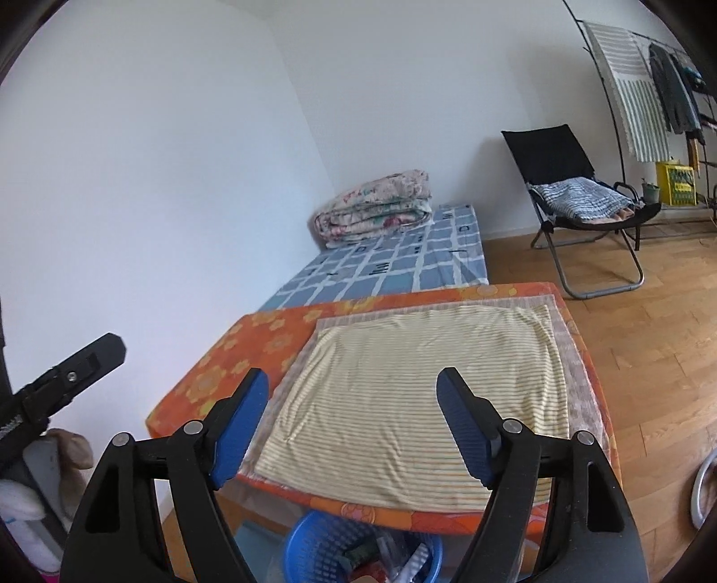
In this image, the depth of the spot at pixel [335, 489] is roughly 34.8 cm.
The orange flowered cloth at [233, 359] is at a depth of 83.5 cm.
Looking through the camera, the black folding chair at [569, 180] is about 104.5 cm away.
